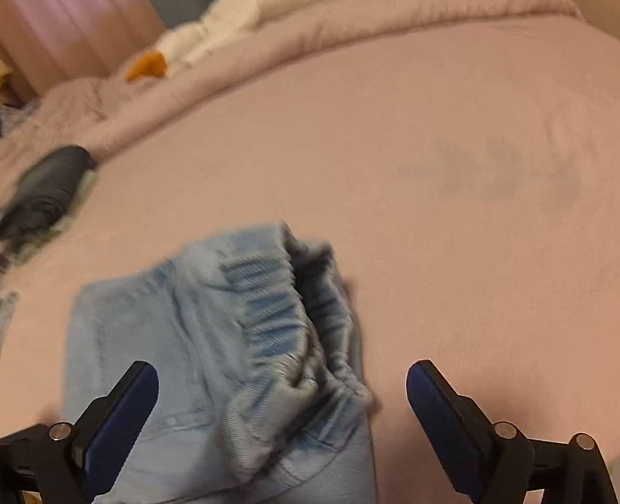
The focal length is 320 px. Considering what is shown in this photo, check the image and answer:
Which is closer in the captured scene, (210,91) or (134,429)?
(134,429)

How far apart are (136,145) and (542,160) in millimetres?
671

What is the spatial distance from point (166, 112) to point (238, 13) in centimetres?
30.8

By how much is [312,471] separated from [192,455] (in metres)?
0.068

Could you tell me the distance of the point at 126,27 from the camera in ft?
3.097

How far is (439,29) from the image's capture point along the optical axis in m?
0.453

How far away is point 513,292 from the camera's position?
6.06 inches

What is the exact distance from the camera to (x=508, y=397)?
122mm

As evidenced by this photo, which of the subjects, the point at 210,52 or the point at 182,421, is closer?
the point at 182,421

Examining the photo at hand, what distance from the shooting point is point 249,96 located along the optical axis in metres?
0.487

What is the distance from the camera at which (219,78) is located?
539 mm

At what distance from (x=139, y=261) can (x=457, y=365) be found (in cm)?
30.0

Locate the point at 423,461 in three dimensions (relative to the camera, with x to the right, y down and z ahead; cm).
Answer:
(5.4, 9.4, 11.9)

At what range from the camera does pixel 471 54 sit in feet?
1.158

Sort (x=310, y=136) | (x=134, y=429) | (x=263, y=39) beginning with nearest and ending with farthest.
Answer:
(x=134, y=429) < (x=310, y=136) < (x=263, y=39)

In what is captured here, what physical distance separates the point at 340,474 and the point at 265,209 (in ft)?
0.704

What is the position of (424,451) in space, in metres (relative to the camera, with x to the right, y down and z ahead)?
(0.055, 0.090, 0.121)

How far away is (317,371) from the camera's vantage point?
0.446 ft

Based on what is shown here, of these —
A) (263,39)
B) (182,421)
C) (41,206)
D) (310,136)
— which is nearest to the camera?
(182,421)

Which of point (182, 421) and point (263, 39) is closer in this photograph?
point (182, 421)

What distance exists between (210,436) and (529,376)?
6.62 inches

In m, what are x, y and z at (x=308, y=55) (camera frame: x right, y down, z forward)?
(0.005, -0.374, 0.535)

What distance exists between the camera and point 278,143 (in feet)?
1.130
